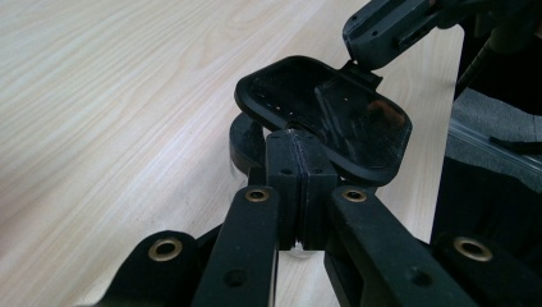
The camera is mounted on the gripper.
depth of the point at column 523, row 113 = 1380 millimeters
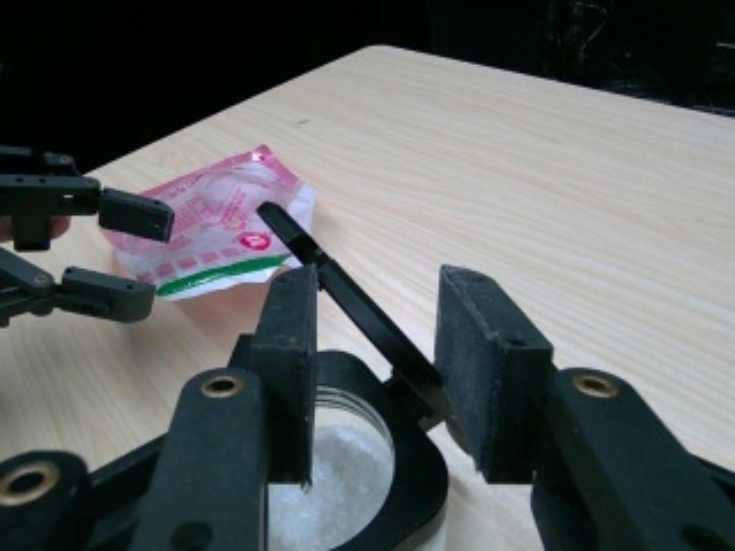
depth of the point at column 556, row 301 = 308 millimeters
